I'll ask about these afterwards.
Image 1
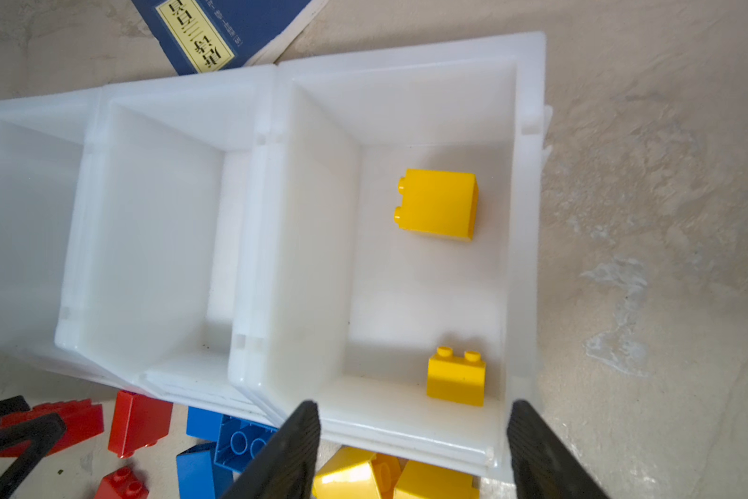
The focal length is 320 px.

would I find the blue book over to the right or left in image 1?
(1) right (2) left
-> (2)
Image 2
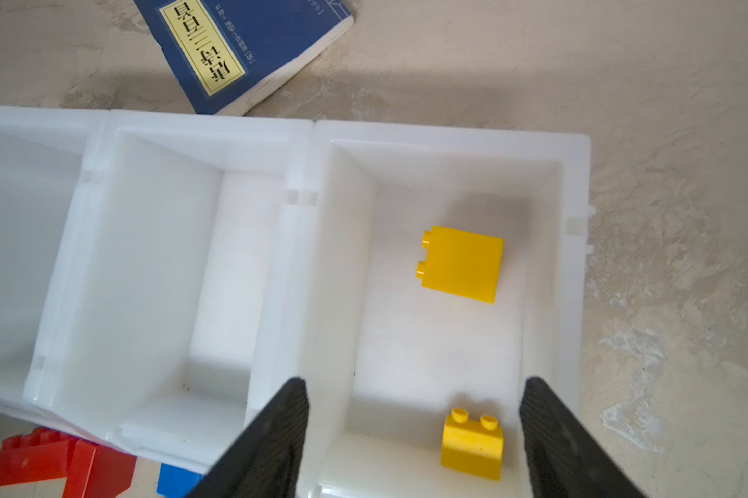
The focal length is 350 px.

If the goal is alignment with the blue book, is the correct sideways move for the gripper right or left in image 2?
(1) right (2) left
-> (2)
